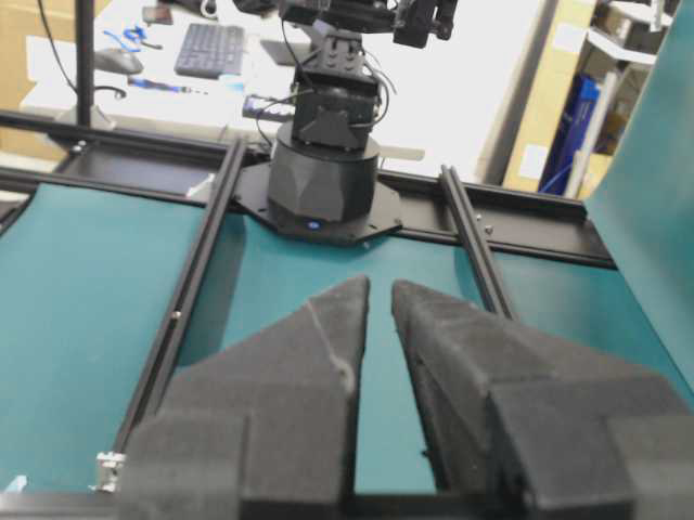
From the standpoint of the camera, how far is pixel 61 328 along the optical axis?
1.933 ft

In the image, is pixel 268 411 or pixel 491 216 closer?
pixel 268 411

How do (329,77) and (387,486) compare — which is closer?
(387,486)

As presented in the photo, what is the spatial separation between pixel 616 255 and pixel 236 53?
3.116 ft

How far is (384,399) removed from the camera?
22.97 inches

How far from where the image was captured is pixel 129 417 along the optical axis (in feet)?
1.529

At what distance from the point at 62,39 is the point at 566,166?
1.693 metres

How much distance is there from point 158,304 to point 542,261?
1.509ft

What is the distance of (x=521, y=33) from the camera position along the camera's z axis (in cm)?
216.3

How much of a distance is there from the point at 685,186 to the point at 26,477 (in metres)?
0.633

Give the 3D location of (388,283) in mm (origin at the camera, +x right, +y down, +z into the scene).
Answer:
(49, 13, 743)

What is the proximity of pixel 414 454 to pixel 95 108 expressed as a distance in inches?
27.29

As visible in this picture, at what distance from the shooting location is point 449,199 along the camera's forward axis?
91.3cm

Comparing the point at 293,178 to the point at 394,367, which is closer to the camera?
the point at 394,367

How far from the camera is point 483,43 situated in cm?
214.5

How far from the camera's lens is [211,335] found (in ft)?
2.027

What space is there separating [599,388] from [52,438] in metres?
0.476

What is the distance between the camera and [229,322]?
63.8 centimetres

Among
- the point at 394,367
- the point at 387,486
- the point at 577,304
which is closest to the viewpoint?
the point at 387,486

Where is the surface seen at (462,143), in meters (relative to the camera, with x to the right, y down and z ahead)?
(0.394, -0.416, 2.309)

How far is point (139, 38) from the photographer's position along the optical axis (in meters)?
1.487

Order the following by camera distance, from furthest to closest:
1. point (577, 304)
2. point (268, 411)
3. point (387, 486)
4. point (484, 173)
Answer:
point (484, 173) → point (577, 304) → point (387, 486) → point (268, 411)

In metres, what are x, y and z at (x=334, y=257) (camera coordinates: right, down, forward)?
(-0.008, -0.015, 0.772)
